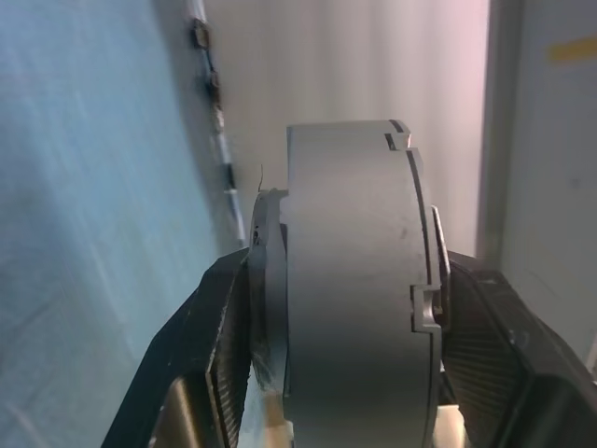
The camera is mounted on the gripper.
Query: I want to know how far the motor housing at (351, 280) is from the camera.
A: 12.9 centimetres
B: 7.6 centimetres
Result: B
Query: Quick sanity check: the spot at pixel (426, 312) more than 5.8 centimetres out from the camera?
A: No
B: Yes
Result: B
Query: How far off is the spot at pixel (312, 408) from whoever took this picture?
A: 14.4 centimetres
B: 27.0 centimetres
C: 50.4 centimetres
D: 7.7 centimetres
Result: D
